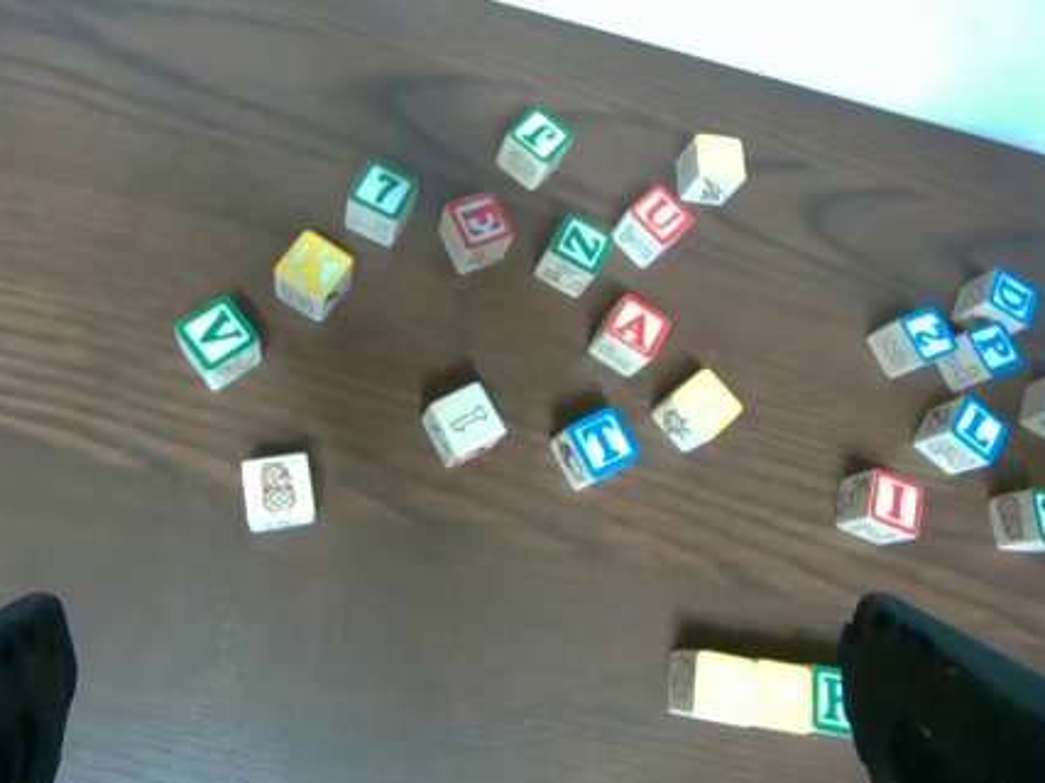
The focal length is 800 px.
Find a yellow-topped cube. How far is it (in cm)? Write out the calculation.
Position in the image: (698, 409)
Edge pixels: (669, 435), (725, 387)
Apparent size = √((725 - 669)² + (435 - 387)²) = 74 px
Physical size ≈ 3.9 cm
Distance = focal length × physical size / apparent size = 800 × 3.9 / 74 = 42.2 cm
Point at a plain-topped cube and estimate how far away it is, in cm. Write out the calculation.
Position in the image: (463, 424)
Edge pixels: (431, 440), (494, 408)
Apparent size = √((494 - 431)² + (440 - 408)²) = 71 px
Physical size ≈ 3.5 cm
Distance = focal length × physical size / apparent size = 800 × 3.5 / 71 = 39.4 cm
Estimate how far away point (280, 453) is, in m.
0.40
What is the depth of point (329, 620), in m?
0.38
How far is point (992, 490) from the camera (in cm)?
47.3
